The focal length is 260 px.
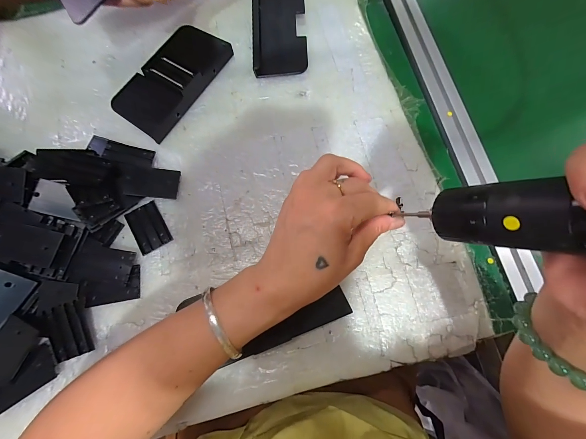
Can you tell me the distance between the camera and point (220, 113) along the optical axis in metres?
0.346

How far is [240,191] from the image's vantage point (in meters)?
0.314

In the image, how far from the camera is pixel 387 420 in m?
0.321

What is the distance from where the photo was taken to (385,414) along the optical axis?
0.329 meters

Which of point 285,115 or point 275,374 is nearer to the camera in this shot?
point 275,374

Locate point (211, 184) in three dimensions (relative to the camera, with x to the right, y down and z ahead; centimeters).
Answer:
(-9.8, -4.2, 31.8)

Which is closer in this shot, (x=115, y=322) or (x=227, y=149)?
(x=115, y=322)

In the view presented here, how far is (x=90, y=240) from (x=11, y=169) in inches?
4.46

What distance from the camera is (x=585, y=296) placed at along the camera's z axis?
0.394 feet

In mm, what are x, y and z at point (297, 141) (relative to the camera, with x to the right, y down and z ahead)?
(6, -99, 336)

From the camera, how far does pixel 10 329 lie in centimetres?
25.8

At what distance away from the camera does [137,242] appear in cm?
29.3

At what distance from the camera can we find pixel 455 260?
29.7cm

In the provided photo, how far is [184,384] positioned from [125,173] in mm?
233

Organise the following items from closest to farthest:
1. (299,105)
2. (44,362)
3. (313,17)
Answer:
(44,362)
(299,105)
(313,17)

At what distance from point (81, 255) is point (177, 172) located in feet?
0.434

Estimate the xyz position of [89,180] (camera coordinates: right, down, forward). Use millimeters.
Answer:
(-219, -42, 284)

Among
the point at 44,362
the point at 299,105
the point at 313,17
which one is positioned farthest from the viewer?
the point at 313,17

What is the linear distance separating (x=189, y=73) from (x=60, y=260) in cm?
25.5

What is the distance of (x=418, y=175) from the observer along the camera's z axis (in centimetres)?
32.3

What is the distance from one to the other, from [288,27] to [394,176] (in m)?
0.260

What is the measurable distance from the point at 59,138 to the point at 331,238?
0.364 meters

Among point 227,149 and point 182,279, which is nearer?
point 182,279
